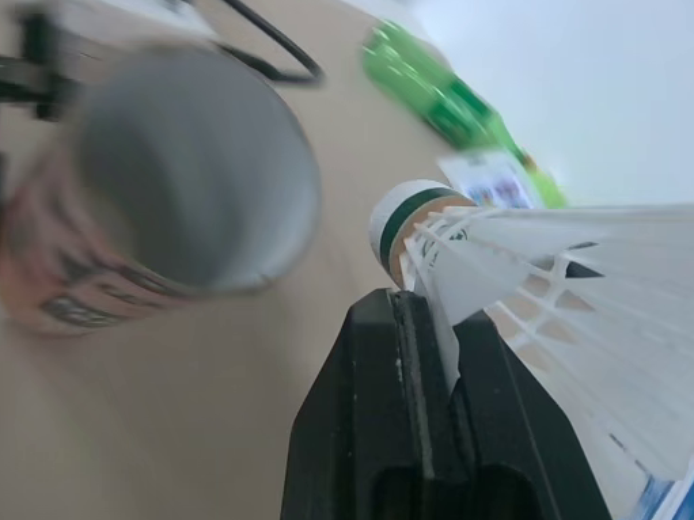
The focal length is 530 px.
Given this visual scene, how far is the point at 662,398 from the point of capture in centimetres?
10.6

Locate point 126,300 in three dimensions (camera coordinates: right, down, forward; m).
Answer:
(-0.058, 0.011, 0.143)

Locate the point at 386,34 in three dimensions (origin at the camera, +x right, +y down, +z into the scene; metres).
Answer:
(0.044, -0.253, 0.590)

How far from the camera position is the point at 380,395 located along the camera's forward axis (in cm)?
6.3

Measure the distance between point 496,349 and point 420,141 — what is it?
526mm

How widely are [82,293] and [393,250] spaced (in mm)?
91

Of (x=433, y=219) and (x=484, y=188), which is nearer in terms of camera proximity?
(x=433, y=219)

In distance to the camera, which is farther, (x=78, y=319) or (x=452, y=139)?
(x=452, y=139)

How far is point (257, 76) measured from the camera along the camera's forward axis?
13.1cm

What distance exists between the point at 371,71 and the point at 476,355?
581mm

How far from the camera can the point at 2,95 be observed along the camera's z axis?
19.4 centimetres

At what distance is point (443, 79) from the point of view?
597mm

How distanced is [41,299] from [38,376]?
0.050m

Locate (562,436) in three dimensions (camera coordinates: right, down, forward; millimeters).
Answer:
(26, 21, 62)

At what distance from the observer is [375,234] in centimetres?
12.4

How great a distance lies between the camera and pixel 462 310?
0.077m

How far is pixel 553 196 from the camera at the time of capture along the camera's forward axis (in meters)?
0.618

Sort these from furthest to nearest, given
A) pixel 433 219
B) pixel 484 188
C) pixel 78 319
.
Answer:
pixel 484 188 → pixel 78 319 → pixel 433 219

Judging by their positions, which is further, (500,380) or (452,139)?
(452,139)

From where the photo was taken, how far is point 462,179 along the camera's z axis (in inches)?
22.22

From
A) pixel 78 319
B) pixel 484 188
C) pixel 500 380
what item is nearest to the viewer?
pixel 500 380

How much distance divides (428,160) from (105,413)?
0.426 metres
